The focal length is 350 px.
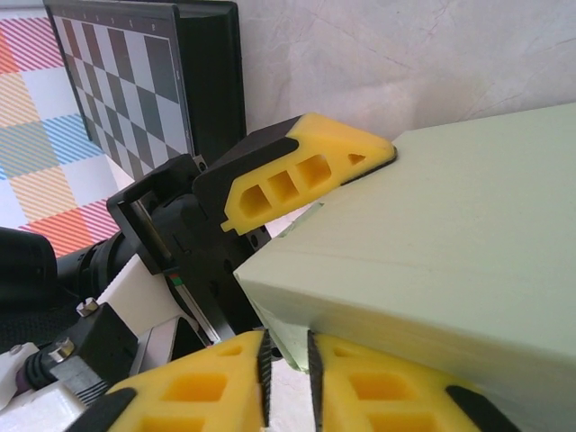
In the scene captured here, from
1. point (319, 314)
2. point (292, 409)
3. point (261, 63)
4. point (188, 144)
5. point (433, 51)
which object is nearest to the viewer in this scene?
point (319, 314)

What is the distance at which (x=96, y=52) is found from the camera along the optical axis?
0.342 m

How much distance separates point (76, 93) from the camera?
1.557ft

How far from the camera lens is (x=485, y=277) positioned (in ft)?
0.203

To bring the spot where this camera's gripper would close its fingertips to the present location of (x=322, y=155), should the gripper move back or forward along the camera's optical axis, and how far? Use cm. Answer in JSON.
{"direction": "forward", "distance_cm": 3.1}

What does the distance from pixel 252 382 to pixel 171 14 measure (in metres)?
0.206

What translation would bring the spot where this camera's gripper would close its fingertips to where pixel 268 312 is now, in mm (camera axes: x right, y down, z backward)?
(-6, -9, -4)

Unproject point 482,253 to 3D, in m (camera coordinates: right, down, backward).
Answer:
(0.038, 0.007, -0.067)

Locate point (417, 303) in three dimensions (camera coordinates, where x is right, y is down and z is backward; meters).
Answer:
(0.024, 0.016, -0.063)

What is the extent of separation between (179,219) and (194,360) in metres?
0.062

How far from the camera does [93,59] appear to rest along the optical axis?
35.8 centimetres

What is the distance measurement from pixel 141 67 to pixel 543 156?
26.9cm

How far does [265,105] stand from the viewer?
23.3 cm

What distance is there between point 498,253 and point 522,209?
0.052 feet

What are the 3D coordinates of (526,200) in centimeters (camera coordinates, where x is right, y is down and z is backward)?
(5.3, -0.4, -7.6)

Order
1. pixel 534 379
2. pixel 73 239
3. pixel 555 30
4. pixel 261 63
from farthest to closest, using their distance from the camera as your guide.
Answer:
pixel 73 239 > pixel 261 63 > pixel 555 30 > pixel 534 379

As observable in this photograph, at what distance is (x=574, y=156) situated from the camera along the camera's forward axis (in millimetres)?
84

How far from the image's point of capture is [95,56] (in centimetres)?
34.8

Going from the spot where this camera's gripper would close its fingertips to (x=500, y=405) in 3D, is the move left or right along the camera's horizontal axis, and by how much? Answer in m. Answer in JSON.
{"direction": "right", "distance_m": 0.036}

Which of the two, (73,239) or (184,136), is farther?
(73,239)

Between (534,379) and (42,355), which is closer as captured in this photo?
(534,379)

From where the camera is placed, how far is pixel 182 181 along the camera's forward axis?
0.149 metres

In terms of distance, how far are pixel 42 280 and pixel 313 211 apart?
0.422 feet

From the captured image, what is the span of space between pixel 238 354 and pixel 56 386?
1.83 inches

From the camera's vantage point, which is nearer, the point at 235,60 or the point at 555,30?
the point at 555,30

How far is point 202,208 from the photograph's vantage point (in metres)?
0.124

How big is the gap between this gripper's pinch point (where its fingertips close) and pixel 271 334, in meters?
0.012
